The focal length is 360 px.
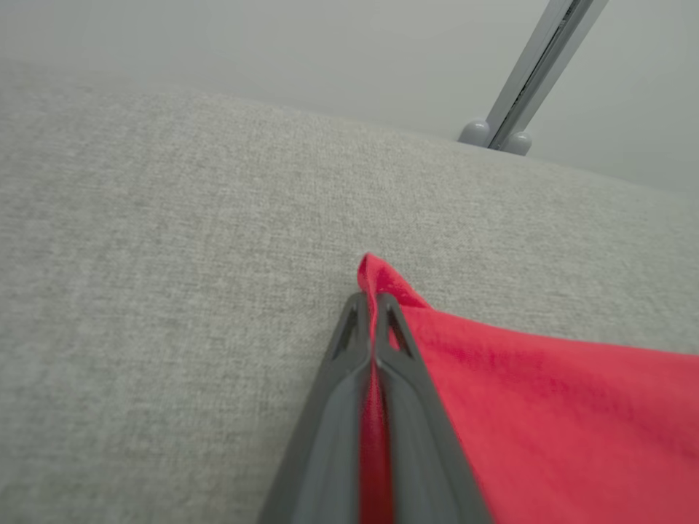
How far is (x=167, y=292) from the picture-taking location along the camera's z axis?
101mm

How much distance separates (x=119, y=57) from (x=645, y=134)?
2.486 feet

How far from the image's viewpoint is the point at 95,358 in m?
0.086

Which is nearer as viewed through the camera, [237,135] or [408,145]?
[237,135]

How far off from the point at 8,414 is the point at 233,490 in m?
0.050

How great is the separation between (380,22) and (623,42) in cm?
31.7

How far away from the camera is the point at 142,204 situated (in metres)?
0.121

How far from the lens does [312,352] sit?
0.098 meters

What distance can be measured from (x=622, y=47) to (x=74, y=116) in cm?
59.0

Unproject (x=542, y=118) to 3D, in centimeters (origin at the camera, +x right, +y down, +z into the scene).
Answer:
(29.0, -21.8, 51.5)

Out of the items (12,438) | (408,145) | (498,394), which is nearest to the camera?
(12,438)

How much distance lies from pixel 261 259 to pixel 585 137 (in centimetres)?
61.3

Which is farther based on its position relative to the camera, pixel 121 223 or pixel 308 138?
pixel 308 138

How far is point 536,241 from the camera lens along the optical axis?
159mm

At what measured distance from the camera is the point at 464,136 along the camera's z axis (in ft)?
1.770

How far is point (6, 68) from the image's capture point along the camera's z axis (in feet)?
0.535

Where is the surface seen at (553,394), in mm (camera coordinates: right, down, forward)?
(62, 40, 100)

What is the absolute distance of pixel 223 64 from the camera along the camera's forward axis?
468 millimetres

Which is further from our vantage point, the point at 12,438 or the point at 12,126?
the point at 12,126

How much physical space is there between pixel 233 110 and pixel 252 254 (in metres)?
0.094

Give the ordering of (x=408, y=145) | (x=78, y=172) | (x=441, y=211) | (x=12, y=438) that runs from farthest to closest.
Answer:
1. (x=408, y=145)
2. (x=441, y=211)
3. (x=78, y=172)
4. (x=12, y=438)

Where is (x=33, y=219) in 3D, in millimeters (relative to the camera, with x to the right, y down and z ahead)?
(-92, -12, 109)

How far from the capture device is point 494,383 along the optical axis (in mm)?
100
